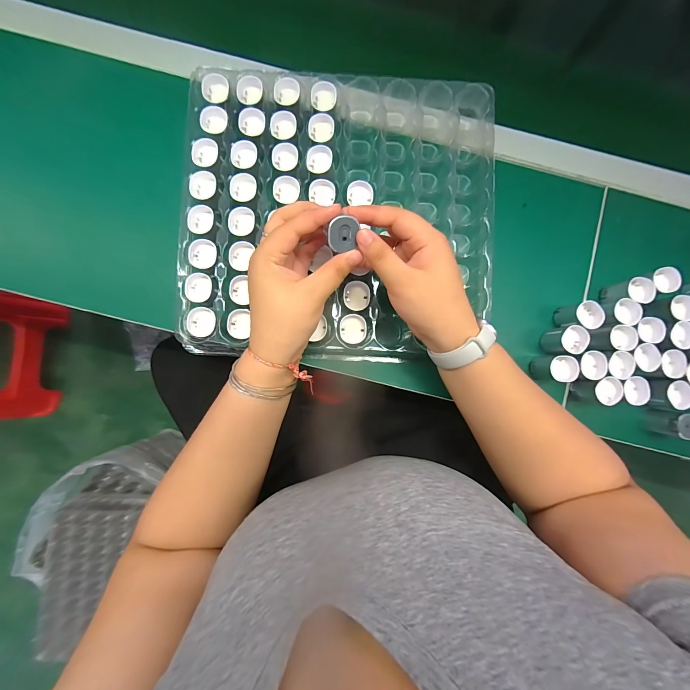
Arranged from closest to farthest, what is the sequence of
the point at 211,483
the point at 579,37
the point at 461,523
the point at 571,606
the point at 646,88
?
the point at 571,606
the point at 461,523
the point at 211,483
the point at 579,37
the point at 646,88

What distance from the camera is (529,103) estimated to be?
1040 millimetres

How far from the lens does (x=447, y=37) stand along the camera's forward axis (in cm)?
100.1

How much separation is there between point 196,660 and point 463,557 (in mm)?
166

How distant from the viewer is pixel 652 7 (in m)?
0.788

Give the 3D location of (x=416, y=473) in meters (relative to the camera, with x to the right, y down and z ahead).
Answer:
(0.057, 0.103, 0.244)

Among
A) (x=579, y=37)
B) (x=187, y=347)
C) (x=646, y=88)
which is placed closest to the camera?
(x=187, y=347)

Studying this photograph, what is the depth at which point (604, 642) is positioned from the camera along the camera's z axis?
137 mm

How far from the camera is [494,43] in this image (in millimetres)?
956

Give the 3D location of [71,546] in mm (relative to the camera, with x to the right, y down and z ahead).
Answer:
(-594, 436, 657)

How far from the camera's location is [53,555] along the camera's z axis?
0.648 m

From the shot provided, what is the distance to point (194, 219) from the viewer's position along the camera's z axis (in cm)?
32.2

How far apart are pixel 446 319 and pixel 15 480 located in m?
1.987

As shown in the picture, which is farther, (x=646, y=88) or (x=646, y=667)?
(x=646, y=88)

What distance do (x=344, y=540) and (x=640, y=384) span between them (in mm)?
356

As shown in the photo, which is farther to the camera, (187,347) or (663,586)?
(187,347)

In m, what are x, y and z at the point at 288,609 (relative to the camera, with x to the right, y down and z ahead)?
(-0.033, 0.156, 0.179)

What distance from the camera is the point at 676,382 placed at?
33.5 cm

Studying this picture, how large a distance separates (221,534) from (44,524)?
2.742 feet

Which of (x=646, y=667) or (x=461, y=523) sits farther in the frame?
(x=461, y=523)

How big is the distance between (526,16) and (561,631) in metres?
1.368

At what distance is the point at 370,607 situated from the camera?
166 mm

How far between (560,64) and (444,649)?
138.9cm
